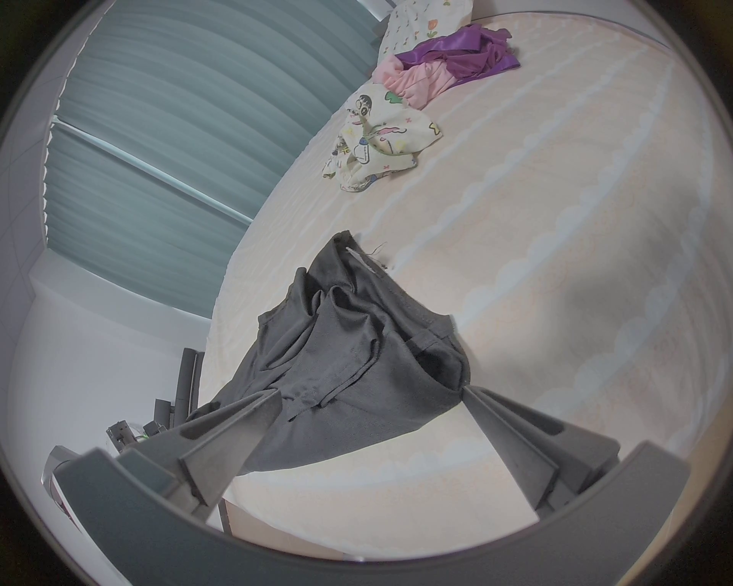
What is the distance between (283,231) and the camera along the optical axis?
1.625ft

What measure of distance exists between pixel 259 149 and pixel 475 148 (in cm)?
154.9

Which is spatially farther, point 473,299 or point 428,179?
point 428,179

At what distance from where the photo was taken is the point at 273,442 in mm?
194

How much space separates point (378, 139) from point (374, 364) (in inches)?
9.51

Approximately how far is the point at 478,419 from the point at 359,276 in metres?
0.151

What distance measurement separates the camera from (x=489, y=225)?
13.1 cm

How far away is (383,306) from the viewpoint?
0.164 m

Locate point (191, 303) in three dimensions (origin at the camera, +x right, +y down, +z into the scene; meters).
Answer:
(-2.026, 0.119, 1.827)

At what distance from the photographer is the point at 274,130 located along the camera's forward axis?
1.042 m

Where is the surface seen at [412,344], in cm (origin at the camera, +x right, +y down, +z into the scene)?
(3.2, 3.5, 13.2)

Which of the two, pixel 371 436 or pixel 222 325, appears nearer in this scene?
pixel 371 436

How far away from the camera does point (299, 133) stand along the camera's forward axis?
1.114m

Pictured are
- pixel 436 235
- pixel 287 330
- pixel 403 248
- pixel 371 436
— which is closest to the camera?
pixel 371 436

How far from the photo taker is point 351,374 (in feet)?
0.510

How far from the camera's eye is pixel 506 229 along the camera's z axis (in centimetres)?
12.1

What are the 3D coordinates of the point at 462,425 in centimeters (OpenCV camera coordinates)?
(5.8, 7.9, 9.9)

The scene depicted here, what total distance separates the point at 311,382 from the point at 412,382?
109mm

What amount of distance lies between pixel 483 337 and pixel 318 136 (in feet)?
3.773

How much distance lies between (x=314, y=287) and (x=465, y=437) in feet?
0.676

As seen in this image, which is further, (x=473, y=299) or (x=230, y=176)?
(x=230, y=176)

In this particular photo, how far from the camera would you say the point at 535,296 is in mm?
97

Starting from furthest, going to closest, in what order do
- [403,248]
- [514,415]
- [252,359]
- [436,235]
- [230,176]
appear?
[230,176] > [252,359] > [403,248] > [436,235] > [514,415]
